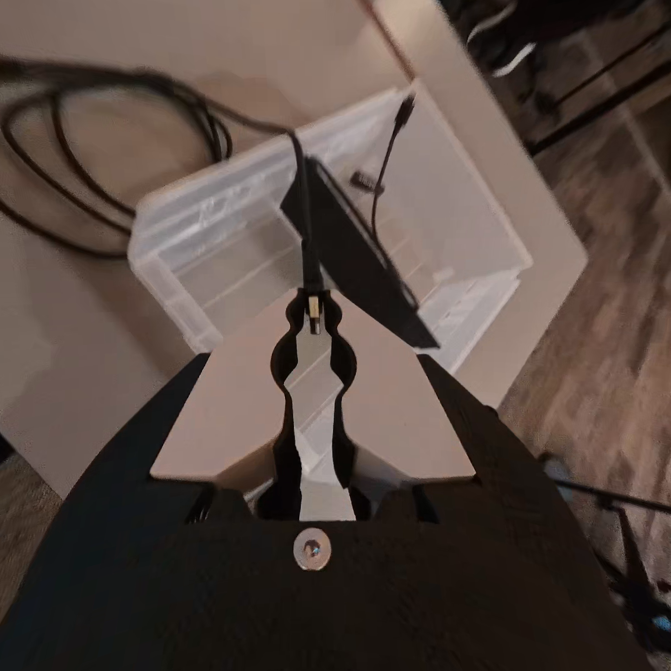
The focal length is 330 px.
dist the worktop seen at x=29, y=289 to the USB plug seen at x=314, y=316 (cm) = 22
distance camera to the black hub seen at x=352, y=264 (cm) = 30
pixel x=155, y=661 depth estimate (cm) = 4
